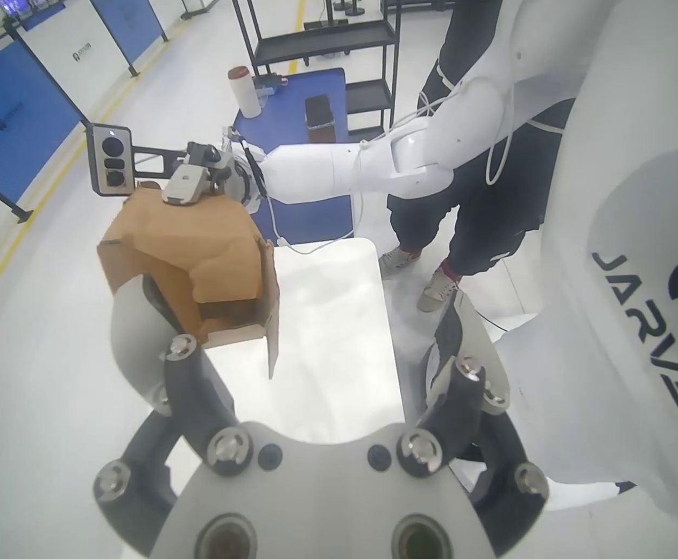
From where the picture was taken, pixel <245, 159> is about 31 cm away.
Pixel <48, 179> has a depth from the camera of 234 cm.
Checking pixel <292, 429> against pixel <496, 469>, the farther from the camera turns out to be pixel <292, 429>.
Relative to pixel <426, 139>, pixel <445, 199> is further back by 41 cm.
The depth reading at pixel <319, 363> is 60 cm.
